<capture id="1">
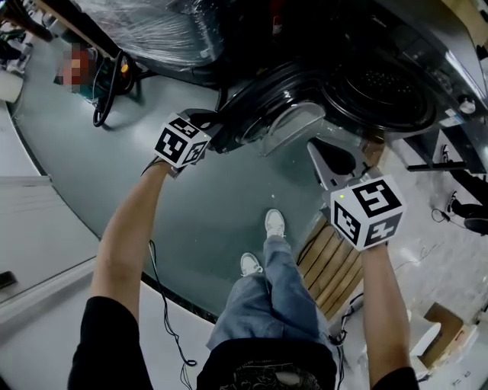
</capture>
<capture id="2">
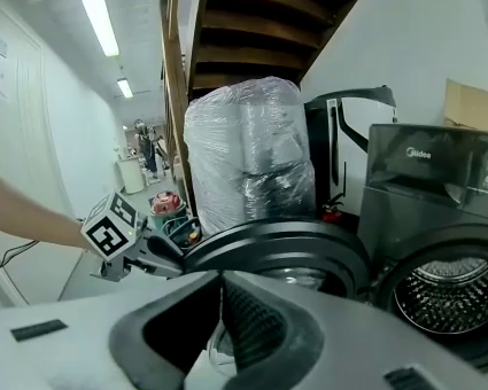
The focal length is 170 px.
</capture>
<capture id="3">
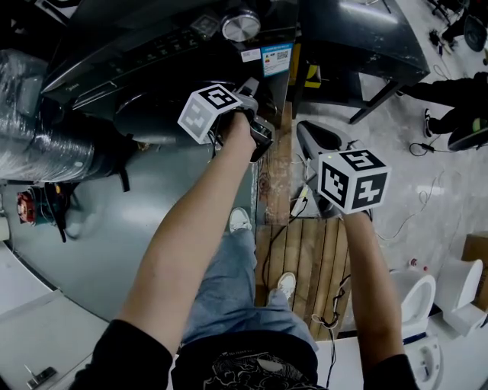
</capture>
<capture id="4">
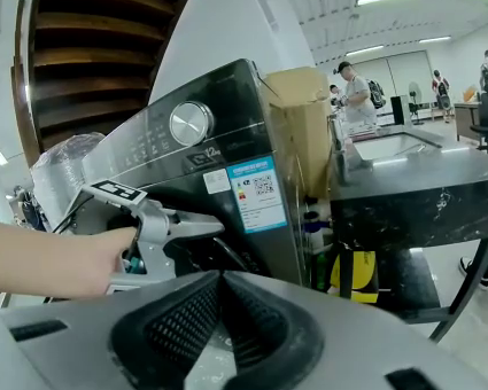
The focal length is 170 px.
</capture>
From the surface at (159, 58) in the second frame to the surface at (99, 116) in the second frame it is one hundred fifty-two centimetres.
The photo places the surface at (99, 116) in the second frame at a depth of two hundred thirty-two centimetres.
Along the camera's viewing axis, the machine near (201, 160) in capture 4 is twenty-five centimetres out.
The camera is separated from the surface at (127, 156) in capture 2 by three hundred forty centimetres.
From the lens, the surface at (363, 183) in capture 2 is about one hundred centimetres away.
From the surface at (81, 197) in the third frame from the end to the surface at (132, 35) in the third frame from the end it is two hundred twenty-five centimetres.
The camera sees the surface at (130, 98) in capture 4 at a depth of one hundred fifty-three centimetres.
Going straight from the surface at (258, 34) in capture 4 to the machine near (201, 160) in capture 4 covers one hundred forty-four centimetres.
